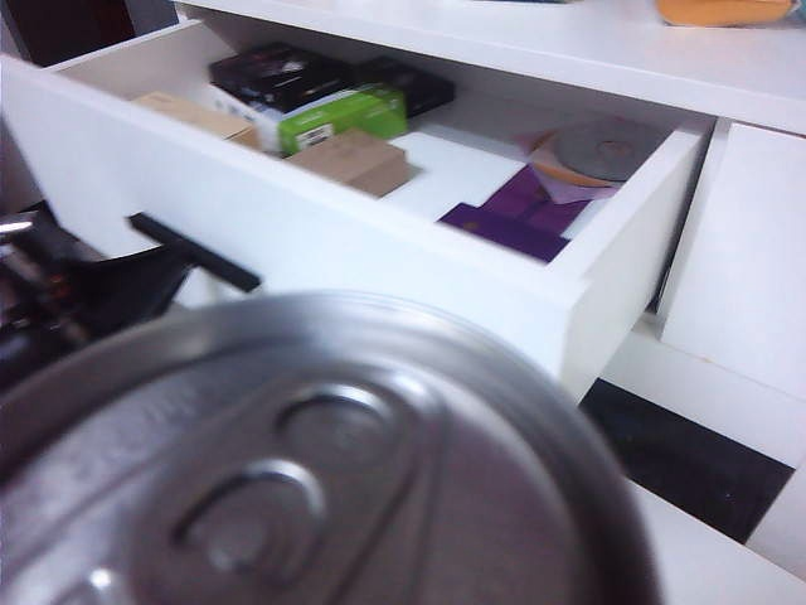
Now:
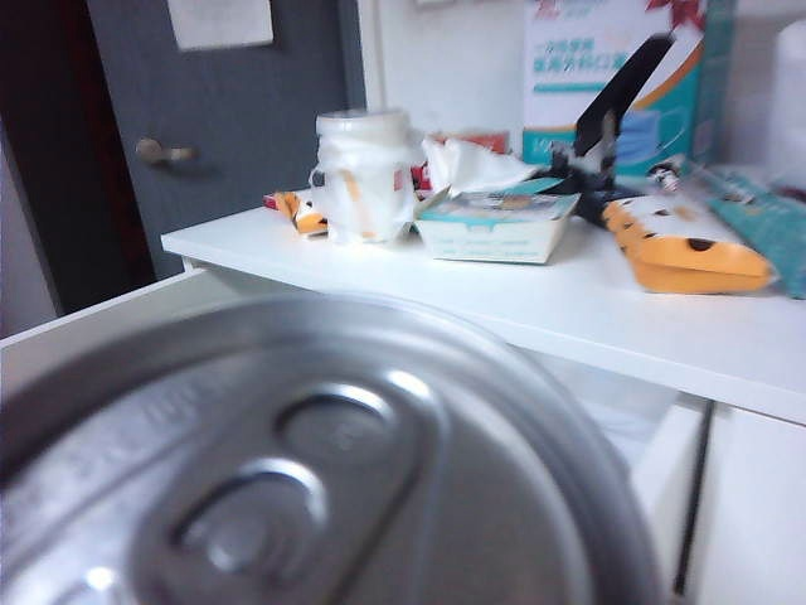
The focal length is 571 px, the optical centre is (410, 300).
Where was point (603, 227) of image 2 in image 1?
out of view
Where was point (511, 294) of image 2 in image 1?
[529, 27]
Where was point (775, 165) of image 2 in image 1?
out of view
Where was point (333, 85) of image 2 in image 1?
out of view
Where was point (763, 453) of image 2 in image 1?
[754, 166]
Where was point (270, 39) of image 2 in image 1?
out of view
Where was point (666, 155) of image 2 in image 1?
out of view
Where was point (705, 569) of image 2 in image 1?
[681, 283]
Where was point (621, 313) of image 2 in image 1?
[639, 42]
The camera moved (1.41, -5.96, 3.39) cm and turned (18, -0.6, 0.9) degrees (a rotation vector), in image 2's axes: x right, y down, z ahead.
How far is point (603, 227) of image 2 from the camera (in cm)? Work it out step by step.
Same point in image 1: out of view, so can't triangulate
Depth ≈ 58.1 cm
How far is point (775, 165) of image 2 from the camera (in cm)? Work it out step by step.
Same point in image 1: out of view, so can't triangulate
Depth ≈ 57.1 cm
